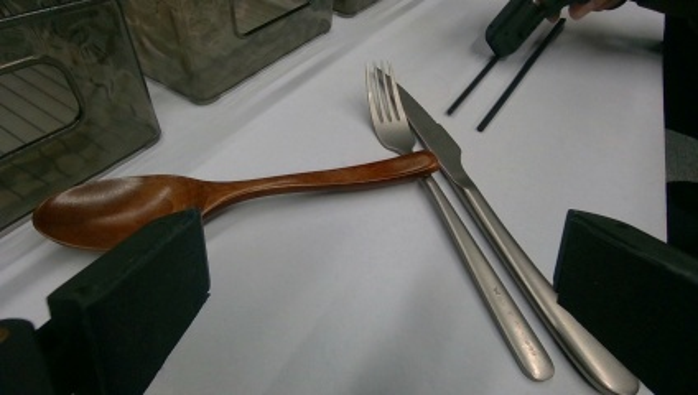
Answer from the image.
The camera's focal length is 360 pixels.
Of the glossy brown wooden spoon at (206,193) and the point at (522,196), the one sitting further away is the point at (522,196).
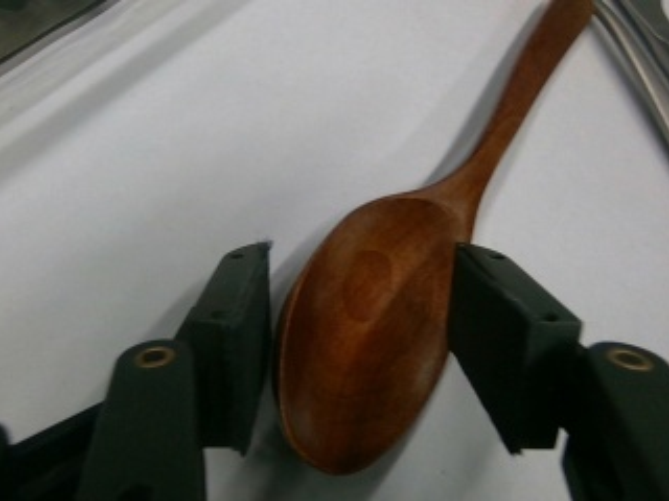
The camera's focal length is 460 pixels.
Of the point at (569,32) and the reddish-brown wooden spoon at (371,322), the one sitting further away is the point at (569,32).
